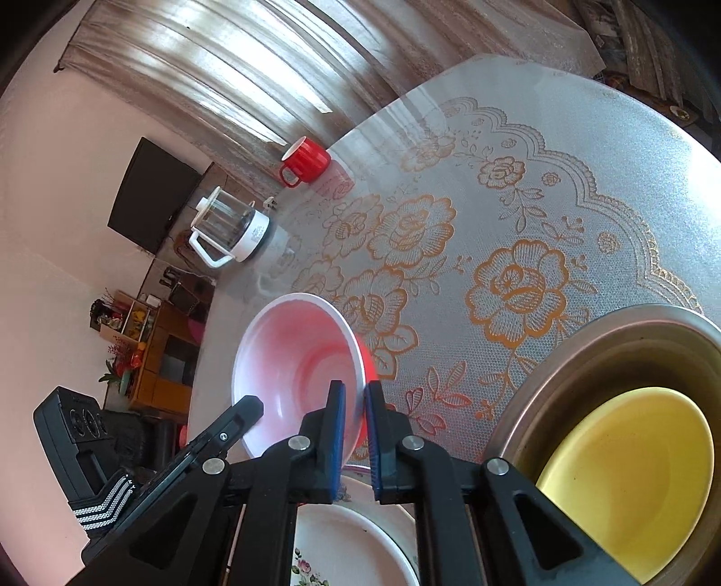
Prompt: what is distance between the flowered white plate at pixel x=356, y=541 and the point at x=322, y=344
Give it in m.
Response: approx. 0.160 m

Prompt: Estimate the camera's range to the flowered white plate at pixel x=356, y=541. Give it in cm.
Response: approx. 16.3 cm

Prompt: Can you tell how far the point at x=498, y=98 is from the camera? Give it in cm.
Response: approx. 29.0 cm

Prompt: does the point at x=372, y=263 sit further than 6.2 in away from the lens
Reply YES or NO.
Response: YES

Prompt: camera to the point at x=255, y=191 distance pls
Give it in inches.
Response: approx. 67.0 in

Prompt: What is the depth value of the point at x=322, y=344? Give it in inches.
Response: approx. 6.9 in

